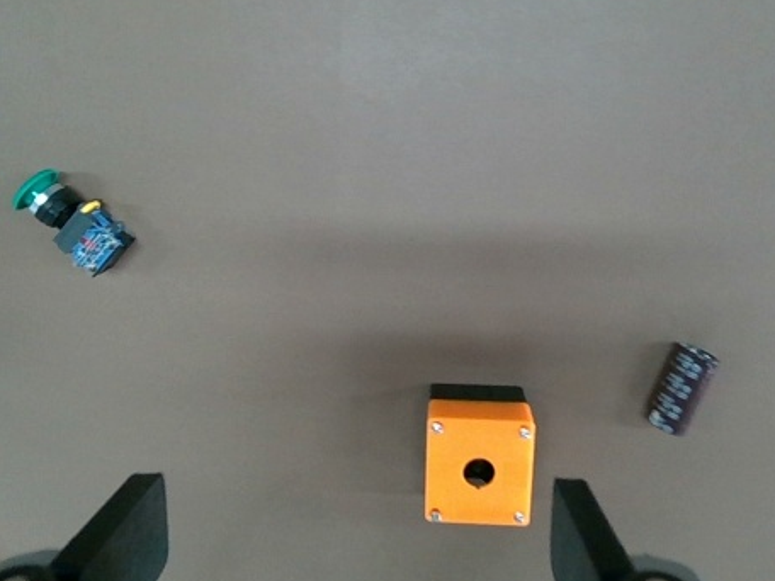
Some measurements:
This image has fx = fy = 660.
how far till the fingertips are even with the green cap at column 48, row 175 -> 316 millimeters.
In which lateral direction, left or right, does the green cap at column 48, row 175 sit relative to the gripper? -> Left.
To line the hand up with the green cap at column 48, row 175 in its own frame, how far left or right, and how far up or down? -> Left by 243 millimeters, up by 81 millimeters.
